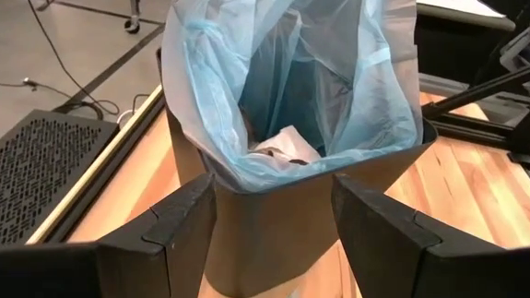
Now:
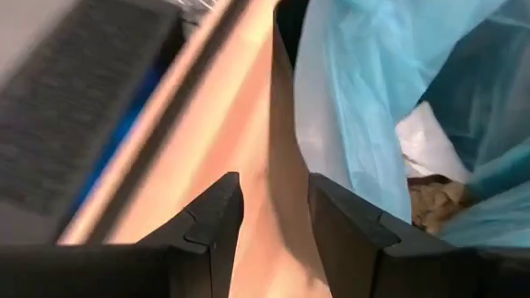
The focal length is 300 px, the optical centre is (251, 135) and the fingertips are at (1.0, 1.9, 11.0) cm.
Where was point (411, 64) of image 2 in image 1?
[234, 54]
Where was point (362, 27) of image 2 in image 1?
[200, 35]
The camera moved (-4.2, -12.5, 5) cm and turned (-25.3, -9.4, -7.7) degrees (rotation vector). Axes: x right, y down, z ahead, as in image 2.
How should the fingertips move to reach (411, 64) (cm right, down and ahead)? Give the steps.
Same point in image 1: (234, 54)
Lens distortion: small
With the camera's turn undone = (234, 54) rotated by (25.3, 9.4, 7.7) degrees = (311, -120)
Disparity in y = -120 - 64 = -184 px
Pixels from centre = -120 - 135 = -255 px
Depth = (focal length · move down - pixels from centre · move ahead) / disparity = (300 · (-12.5) - (-255) · 5) / (-184) = (-3750 - (-1275)) / (-184) = -2475 / (-184) = 13.5 cm
Right of the camera = (x - centre x) · depth / focal length = (411 - 251) · 13.5 / 300 = 7.2 cm
Down from the camera = (y - centre y) · depth / focal length = (64 - 135) · 13.5 / 300 = -3.2 cm
Offset = (right, down, depth) - fingertips = (7.2, -3.2, 13.5) - (1.0, 1.9, 11.0) = (6.2, -5.1, 2.5) cm
Would closing now pinch that exact spot? no
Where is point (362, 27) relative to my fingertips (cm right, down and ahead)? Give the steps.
Same point in image 1: (200, 35)
Lens distortion: small
With the camera's turn undone = (200, 35) rotated by (25.3, 9.4, 7.7) degrees = (271, -154)
Disparity in y = -154 - 27 = -181 px
Pixels from centre = -154 - 135 = -289 px
Depth = (focal length · move down - pixels from centre · move ahead) / disparity = (300 · (-12.5) - (-289) · 5) / (-181) = (-3750 - (-1445)) / (-181) = -2305 / (-181) = 12.7 cm
Right of the camera = (x - centre x) · depth / focal length = (362 - 251) · 12.7 / 300 = 4.7 cm
Down from the camera = (y - centre y) · depth / focal length = (27 - 135) · 12.7 / 300 = -4.6 cm
Offset = (right, down, depth) - fingertips = (4.7, -4.6, 12.7) - (1.0, 1.9, 11.0) = (3.7, -6.5, 1.7) cm
Would closing now pinch that exact spot? no
